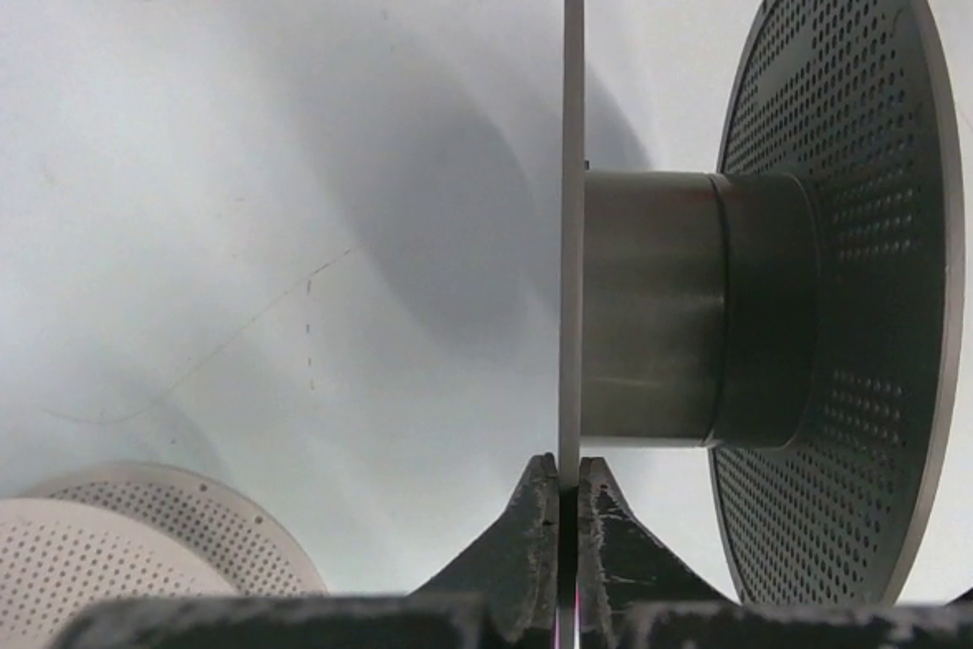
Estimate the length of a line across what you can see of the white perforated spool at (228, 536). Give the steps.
True span ≈ 12.2 cm
Opposite edges: (83, 470), (319, 578)
Apparent span = sqrt((319 - 83)^2 + (578 - 470)^2) = 260 px
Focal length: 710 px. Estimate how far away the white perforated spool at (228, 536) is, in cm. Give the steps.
Depth = focal length * true span / apparent span = 710 * 12.2 / 260 = 33.3 cm
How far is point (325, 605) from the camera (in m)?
0.035
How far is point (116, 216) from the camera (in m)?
0.325
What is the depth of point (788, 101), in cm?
18.3
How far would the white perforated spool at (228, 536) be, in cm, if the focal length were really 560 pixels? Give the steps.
Depth = focal length * true span / apparent span = 560 * 12.2 / 260 = 26.3 cm
